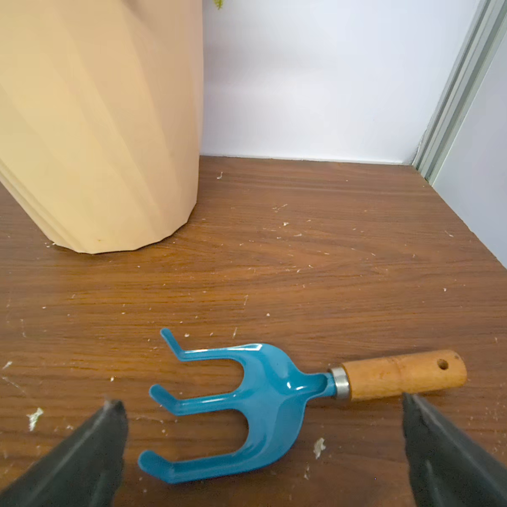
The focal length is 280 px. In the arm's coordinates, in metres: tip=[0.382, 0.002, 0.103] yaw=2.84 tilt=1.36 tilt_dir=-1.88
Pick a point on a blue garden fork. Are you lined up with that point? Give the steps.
Blue garden fork: at (274, 391)
Where the gripper would land if lowered straight down: (254, 498)
Offset right in the image ≈ 0.013 m
Offset up in the image ≈ 0.048 m
Image right, in the arm's axes = (cos(yaw), sin(yaw)) = (cos(2.84), sin(2.84)) = (-0.955, 0.297)
Image up, in the arm's axes = (-sin(yaw), cos(yaw)) = (-0.297, -0.955)
Move = offset right · image right + offset up · image up = 0.013 · (-0.955, 0.297) + 0.048 · (-0.297, -0.955) = (-0.027, -0.042) m
New position = tip + move = (0.382, 0.002) + (-0.027, -0.042) = (0.355, -0.040) m
Distance to move = √((-0.027)² + (-0.042)²) = 0.050 m
Lined up (within 0.02 m)? 0.050 ≥ 0.02, so no
